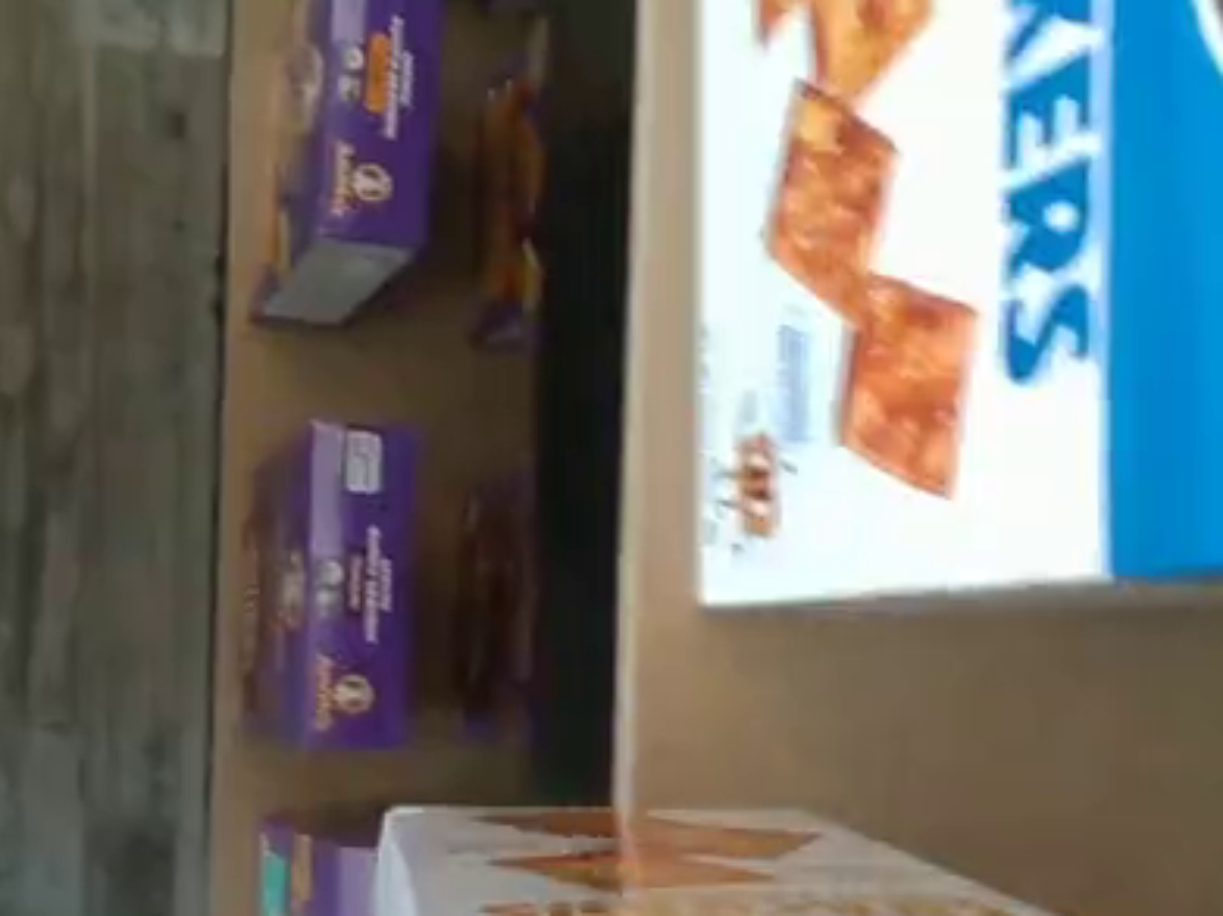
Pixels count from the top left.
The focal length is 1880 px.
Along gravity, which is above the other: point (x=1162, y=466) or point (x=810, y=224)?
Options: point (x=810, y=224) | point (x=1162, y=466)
point (x=1162, y=466)
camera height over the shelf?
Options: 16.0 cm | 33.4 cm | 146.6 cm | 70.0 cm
33.4 cm
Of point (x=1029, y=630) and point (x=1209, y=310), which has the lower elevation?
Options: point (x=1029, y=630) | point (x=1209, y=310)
point (x=1029, y=630)
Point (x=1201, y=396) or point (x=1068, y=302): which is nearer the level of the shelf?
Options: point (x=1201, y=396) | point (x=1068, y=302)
point (x=1068, y=302)
